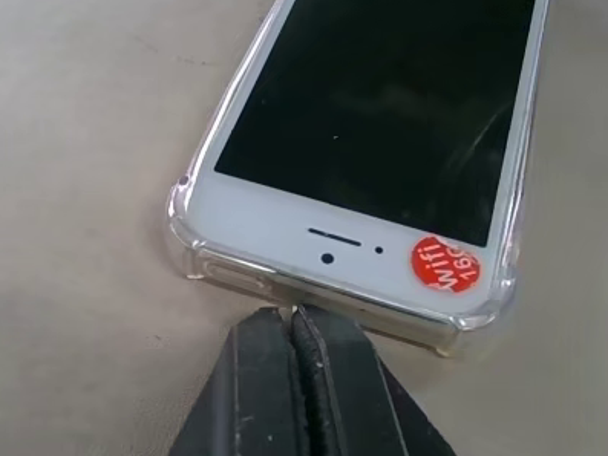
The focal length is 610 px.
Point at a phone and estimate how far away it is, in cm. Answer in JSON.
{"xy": [351, 185], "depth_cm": 11.5}
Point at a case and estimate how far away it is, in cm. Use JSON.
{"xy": [454, 335], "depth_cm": 10.2}
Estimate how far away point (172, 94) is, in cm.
13.6
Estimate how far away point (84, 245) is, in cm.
11.4
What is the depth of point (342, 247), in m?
0.108
